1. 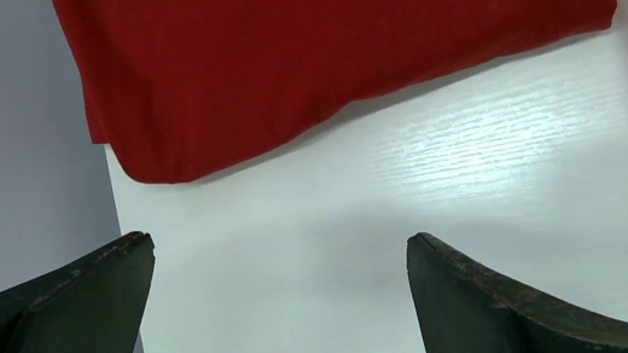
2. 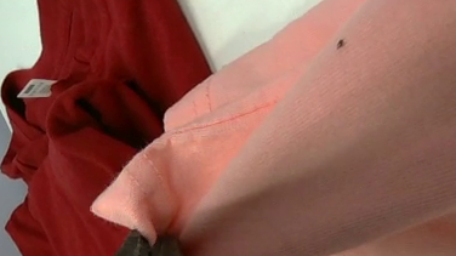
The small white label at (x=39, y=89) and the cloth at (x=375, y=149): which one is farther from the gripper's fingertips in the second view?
the small white label
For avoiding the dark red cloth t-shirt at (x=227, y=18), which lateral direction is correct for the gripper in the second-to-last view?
right
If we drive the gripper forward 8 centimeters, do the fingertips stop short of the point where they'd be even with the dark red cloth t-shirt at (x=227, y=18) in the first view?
yes
